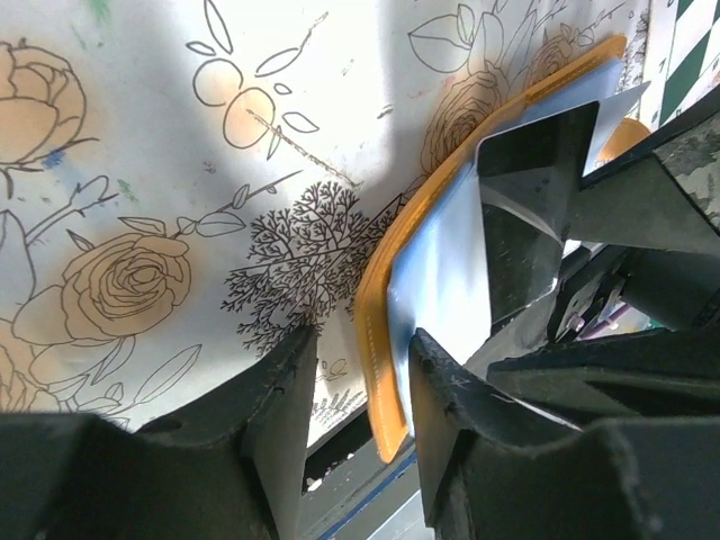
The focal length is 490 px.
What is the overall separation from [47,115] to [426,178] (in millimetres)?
102

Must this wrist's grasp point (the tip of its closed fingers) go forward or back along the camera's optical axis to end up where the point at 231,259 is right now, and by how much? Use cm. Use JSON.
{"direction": "back", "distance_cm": 3.4}

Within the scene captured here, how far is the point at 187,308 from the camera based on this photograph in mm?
114

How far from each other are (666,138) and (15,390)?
0.195m

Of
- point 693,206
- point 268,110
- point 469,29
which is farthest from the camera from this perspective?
point 693,206

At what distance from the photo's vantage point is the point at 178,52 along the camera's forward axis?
83mm

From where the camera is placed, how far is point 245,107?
97mm

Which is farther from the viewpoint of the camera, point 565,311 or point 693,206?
point 565,311

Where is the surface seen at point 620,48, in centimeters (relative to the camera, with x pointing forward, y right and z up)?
(18.3, 10.0, 8.5)

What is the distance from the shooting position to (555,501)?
4.0cm

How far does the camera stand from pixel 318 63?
0.103 meters

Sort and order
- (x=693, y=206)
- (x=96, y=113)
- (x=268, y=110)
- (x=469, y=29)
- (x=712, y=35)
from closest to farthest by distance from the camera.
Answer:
(x=96, y=113), (x=268, y=110), (x=469, y=29), (x=693, y=206), (x=712, y=35)

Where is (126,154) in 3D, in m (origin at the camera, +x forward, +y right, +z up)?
(0.086, -0.042, 0.021)

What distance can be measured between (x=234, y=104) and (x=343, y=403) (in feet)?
0.443

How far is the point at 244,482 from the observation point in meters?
0.063

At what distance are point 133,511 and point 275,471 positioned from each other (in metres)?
0.044

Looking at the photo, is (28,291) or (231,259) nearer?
(28,291)

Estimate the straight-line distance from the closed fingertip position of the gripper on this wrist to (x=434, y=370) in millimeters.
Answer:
49

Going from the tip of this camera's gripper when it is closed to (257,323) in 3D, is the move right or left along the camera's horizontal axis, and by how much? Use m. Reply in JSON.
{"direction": "left", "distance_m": 0.028}

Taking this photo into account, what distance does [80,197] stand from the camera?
3.35 inches

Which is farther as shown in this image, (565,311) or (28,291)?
(565,311)

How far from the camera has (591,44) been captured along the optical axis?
0.174 meters

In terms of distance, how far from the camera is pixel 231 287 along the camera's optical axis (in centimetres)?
12.0

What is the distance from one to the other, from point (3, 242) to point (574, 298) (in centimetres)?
30.7

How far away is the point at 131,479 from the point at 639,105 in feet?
0.876

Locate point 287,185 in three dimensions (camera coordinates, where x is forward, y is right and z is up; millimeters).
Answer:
(115, -17, 20)

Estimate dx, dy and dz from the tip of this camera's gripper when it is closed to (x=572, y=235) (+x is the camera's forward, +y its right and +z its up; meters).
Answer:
(0.052, 0.089, 0.035)
